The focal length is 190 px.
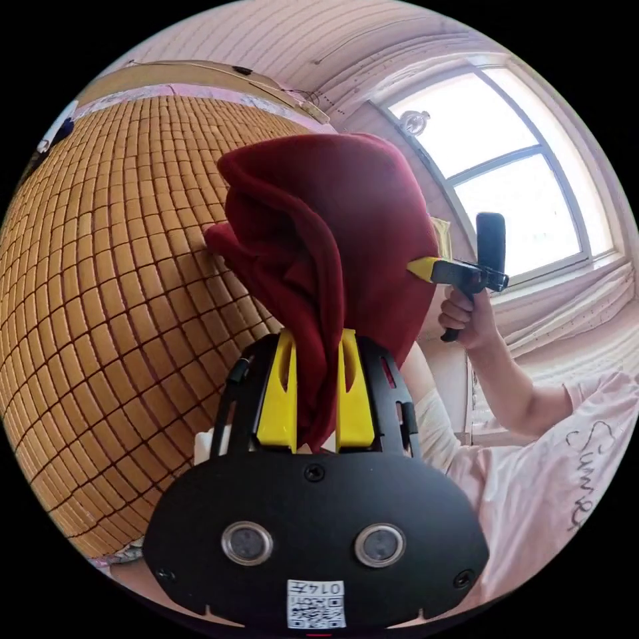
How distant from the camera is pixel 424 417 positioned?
288 millimetres

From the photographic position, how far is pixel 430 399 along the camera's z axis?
1.038ft

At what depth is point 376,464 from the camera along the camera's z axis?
47 millimetres
